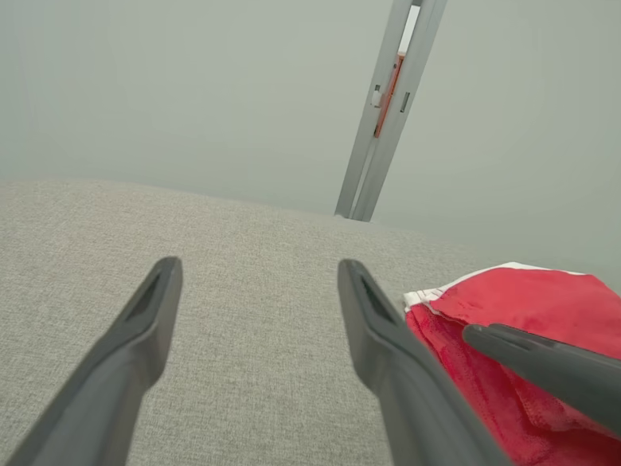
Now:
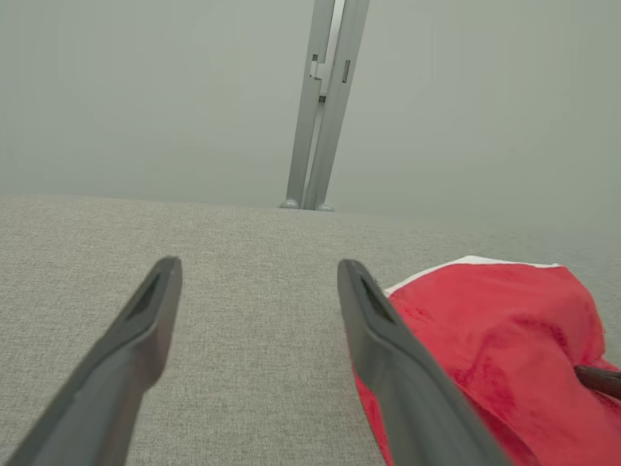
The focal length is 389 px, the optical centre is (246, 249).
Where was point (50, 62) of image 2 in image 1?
[141, 72]
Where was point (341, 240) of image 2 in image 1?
[396, 248]
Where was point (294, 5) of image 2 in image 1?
[364, 39]
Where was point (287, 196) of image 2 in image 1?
[336, 211]
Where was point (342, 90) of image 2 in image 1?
[399, 119]
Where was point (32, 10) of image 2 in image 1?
[133, 26]
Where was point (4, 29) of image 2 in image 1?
[106, 39]
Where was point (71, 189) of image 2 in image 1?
[141, 185]
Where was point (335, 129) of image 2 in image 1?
[388, 153]
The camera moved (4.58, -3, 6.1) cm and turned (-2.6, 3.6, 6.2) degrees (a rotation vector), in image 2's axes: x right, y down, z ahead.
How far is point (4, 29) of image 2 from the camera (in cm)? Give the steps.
Same point in image 1: (106, 39)
Lens distortion: too large to triangulate
Depth ≈ 59.8 cm
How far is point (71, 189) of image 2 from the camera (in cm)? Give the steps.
Same point in image 1: (141, 185)
Lens distortion: small
Without the rotation = (141, 185) rotated by (2.6, -3.6, -6.2) degrees = (106, 179)
Disparity in x = 106 − 71 = 35 px
Pixels from centre = 106 − 246 = -140 px
Depth = (focal length × move right − pixels from centre × move ahead) ÷ disparity = (389 × 4.58 − (-140) × 6.1) ÷ 35 = (1781.62 − (-854)) ÷ 35 = 2635.62 ÷ 35 = 75.3 cm
